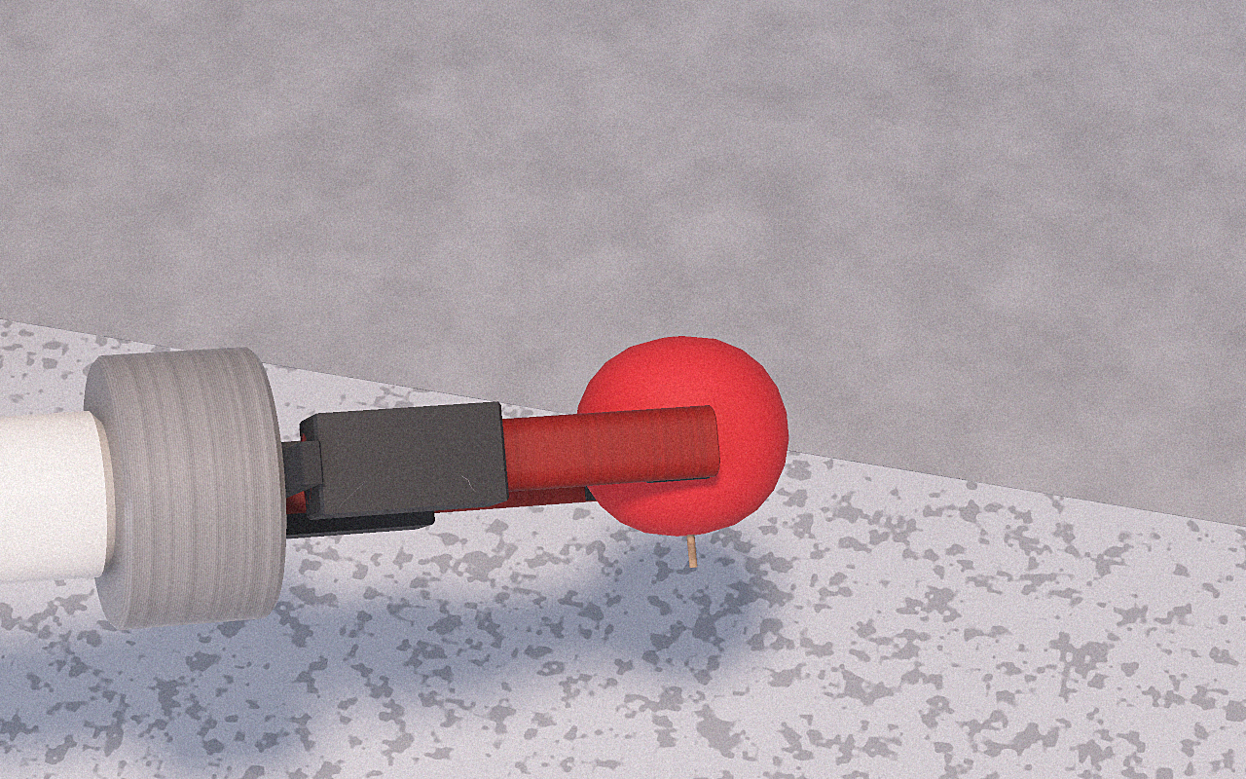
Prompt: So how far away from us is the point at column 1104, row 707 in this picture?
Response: 1.38 meters

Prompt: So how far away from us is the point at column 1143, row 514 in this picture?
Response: 1.45 meters

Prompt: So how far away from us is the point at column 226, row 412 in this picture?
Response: 1.07 meters

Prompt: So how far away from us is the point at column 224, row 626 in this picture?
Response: 1.41 meters

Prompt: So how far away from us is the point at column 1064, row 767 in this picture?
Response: 1.37 meters

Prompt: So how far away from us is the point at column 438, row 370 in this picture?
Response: 2.36 meters

